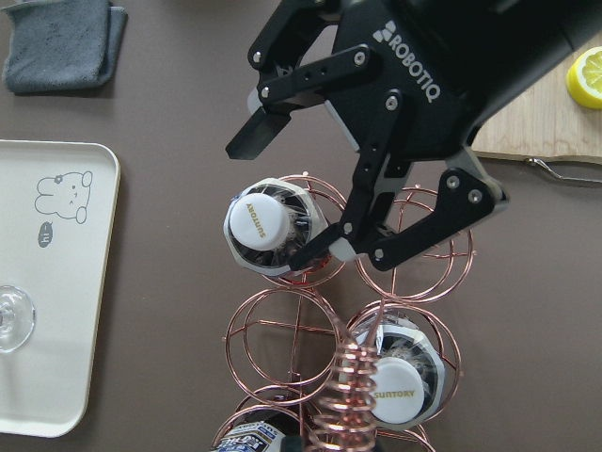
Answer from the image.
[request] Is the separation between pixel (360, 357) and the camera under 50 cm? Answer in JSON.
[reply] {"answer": true}
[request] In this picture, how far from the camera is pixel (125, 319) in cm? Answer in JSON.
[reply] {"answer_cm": 45.8}
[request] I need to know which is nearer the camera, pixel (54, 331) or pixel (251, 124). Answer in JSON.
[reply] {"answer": "pixel (251, 124)"}
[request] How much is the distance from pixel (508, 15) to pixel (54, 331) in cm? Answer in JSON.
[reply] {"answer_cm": 48.9}
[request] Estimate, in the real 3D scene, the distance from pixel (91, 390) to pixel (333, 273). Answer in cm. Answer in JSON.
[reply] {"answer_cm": 27.4}
